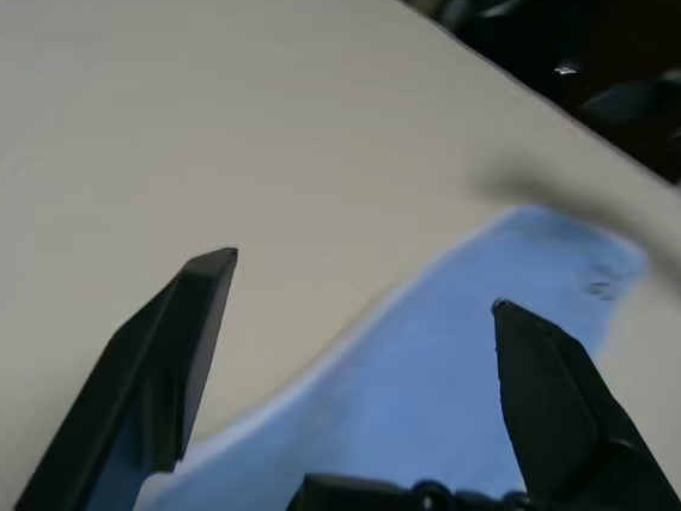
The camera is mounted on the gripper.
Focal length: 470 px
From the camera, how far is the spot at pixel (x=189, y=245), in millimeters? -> 291 millimeters
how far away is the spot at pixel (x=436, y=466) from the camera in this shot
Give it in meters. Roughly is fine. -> 0.25 meters
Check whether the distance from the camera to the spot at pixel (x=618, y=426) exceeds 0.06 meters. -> yes
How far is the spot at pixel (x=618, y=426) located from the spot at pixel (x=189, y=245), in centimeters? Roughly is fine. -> 26 centimeters
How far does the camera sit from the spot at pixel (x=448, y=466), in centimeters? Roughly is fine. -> 25 centimeters
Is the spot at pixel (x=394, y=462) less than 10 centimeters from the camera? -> no
